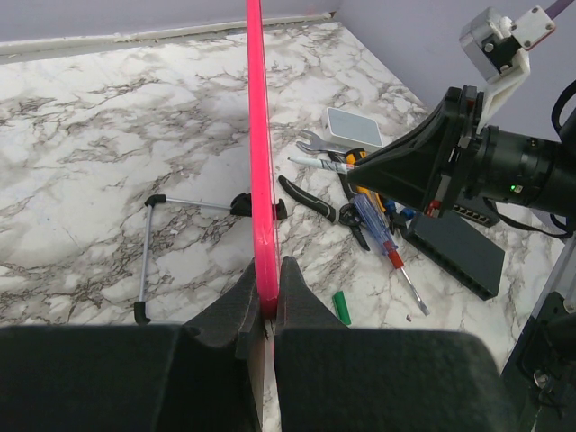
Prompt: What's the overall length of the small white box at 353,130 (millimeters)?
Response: 108 mm

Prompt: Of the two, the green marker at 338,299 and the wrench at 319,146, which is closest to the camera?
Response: The green marker

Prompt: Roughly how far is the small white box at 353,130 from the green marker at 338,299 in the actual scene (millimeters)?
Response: 303 mm

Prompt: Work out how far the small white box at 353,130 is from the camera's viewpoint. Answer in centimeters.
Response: 59.9 cm

